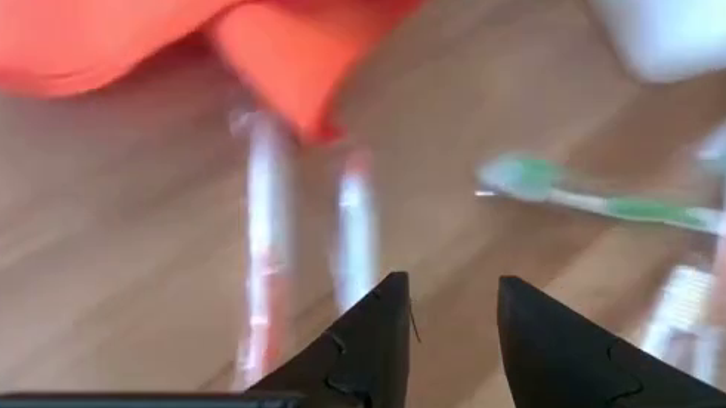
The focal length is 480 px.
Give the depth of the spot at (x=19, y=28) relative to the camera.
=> Roughly 12.6 cm.
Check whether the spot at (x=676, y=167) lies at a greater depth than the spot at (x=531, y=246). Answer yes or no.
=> Yes.
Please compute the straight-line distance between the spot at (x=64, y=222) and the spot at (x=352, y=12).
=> ~10.4 cm
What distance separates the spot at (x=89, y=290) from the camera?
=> I'd say 14.4 cm.
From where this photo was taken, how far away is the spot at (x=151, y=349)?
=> Its depth is about 14.7 cm.
